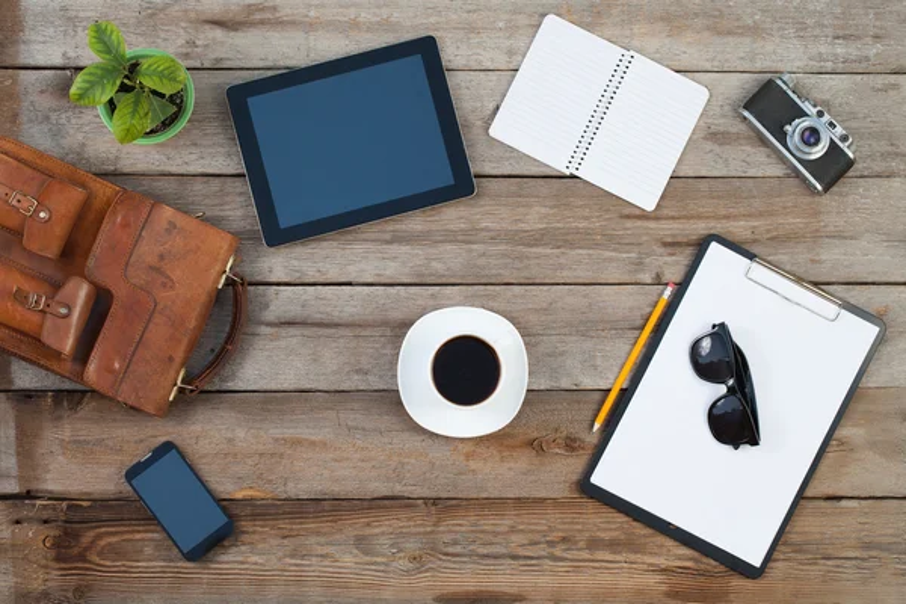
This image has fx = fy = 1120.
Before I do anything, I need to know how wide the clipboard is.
About 0.7ft across.
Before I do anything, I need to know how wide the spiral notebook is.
About 0.7ft across.
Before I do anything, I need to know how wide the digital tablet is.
About 0.8ft across.
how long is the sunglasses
0.4ft or so.
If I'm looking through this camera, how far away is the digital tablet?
The digital tablet sits about 4.1ft away.
